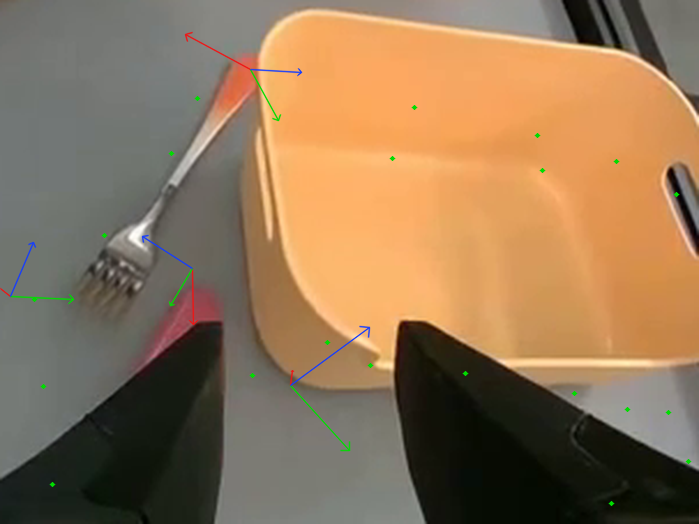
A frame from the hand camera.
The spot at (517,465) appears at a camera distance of eight centimetres.
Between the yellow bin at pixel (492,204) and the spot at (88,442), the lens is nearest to the spot at (88,442).
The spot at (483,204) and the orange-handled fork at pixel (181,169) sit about fifteen centimetres from each other.
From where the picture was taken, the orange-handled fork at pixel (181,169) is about thirty-three centimetres away.
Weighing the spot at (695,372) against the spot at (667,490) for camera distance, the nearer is the spot at (667,490).
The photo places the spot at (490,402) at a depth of eight centimetres.
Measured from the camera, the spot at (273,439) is twenty-nine centimetres away.
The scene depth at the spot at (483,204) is thirty-nine centimetres.
